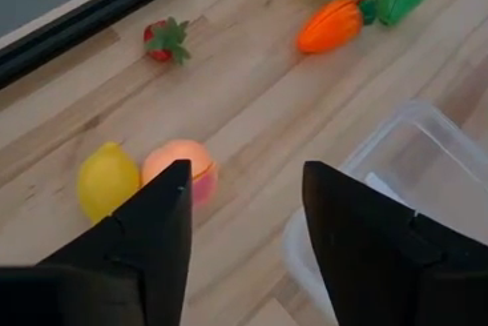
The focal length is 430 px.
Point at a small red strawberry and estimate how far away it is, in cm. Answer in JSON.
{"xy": [166, 39], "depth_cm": 35.3}
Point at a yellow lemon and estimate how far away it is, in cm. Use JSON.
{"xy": [109, 180], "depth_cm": 28.4}
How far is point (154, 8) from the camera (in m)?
0.393
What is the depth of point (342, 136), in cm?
37.5
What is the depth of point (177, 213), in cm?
8.1
